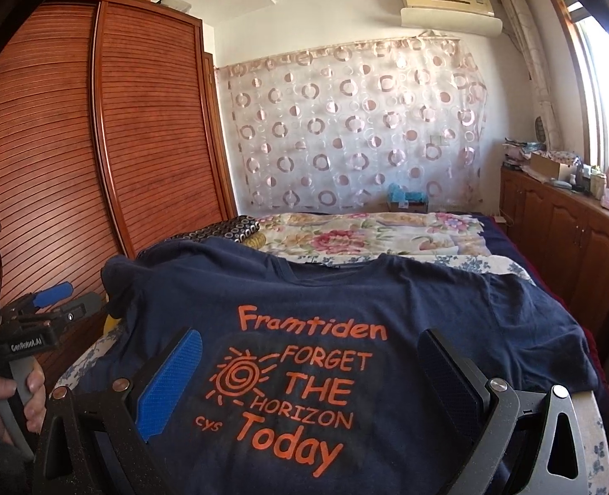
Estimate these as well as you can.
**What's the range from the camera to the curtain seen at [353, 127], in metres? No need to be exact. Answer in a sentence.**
Along the camera's viewing axis, the curtain seen at [353, 127] is 2.0 m out.

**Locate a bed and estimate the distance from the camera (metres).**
[458, 259], 0.4 m

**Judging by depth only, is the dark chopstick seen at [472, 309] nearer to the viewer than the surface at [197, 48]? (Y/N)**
I don't see any dark chopstick in this image.

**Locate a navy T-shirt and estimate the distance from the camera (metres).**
[353, 306], 0.3 m

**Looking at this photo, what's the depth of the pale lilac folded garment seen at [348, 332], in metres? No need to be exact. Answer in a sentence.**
I can't spot any pale lilac folded garment.

